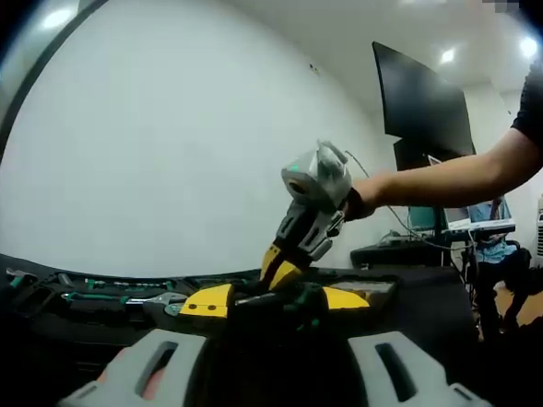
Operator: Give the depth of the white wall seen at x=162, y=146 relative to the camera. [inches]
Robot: 22.3 inches.
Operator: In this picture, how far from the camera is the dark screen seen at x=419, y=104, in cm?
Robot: 45.7 centimetres, roughly.
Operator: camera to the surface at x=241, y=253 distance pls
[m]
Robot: It's roughly 0.728 metres from the lens.
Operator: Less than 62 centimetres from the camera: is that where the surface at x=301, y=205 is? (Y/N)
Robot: Y
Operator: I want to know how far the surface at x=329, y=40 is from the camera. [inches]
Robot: 49.0 inches from the camera.
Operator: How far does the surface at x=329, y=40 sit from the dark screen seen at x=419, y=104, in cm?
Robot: It's about 138.9 centimetres.
